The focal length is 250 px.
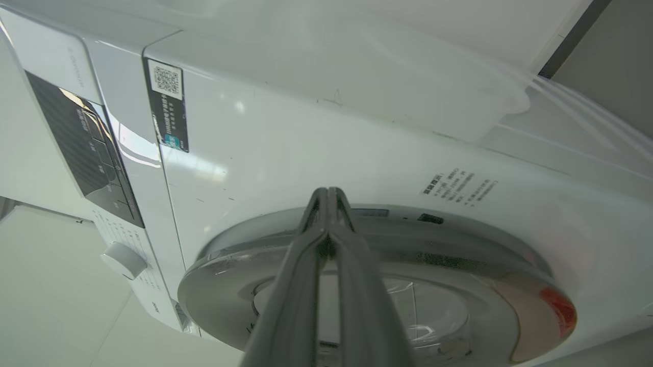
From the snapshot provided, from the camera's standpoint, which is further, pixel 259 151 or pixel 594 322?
pixel 594 322

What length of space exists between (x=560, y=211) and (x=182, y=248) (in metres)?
0.389

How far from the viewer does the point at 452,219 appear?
227 millimetres

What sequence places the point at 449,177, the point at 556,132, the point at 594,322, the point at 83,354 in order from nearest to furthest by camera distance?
the point at 449,177 → the point at 556,132 → the point at 594,322 → the point at 83,354

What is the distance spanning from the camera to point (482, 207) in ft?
0.709

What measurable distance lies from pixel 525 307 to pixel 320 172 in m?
0.240

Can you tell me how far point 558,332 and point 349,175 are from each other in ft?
0.944

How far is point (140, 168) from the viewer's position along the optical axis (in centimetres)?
22.1

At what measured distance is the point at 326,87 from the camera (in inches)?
7.14

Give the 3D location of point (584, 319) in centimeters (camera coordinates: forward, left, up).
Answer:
(35.6, -39.1, -20.7)

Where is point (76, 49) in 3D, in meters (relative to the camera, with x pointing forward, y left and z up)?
(0.159, 0.163, 0.087)

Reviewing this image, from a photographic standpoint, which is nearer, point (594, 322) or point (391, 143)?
point (391, 143)

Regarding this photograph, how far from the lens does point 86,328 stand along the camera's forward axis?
88.0 cm

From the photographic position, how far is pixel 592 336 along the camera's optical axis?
1.296ft

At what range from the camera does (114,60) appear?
0.525 feet

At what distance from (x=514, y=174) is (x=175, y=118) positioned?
0.259m

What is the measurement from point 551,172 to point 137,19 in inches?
13.36

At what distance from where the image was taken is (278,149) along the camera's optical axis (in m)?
0.192

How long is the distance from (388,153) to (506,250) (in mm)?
140

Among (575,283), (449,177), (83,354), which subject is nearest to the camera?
(449,177)

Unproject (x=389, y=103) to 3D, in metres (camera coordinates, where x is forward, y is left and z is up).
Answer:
(0.189, -0.049, 0.059)

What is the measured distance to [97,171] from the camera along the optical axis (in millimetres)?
237

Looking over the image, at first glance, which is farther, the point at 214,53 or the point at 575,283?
the point at 575,283
